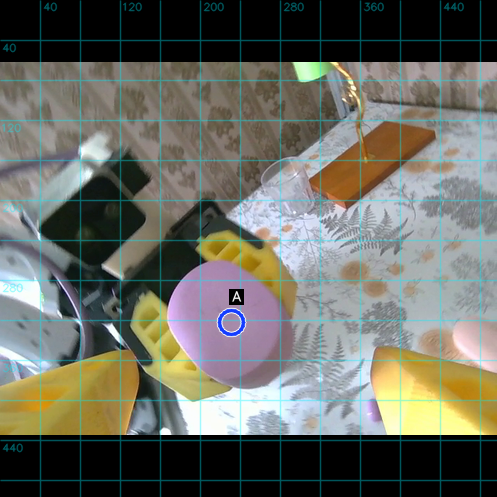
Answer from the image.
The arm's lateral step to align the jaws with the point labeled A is 0.8 centimetres left.
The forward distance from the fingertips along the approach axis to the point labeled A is 2.3 centimetres.
